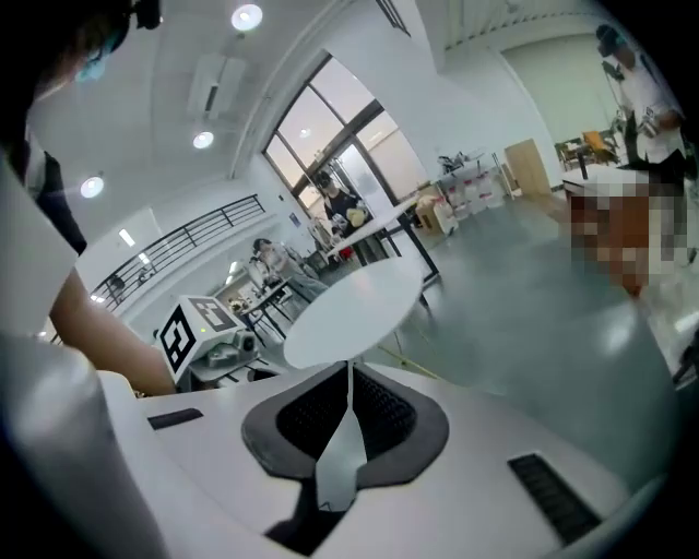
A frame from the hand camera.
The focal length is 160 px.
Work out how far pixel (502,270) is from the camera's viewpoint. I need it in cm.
98 centimetres
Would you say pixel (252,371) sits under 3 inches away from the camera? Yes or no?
no
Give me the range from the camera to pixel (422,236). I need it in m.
2.67 metres
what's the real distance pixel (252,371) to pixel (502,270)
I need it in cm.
152 centimetres
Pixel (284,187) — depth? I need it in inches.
176 inches
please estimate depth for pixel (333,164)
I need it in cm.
359 centimetres
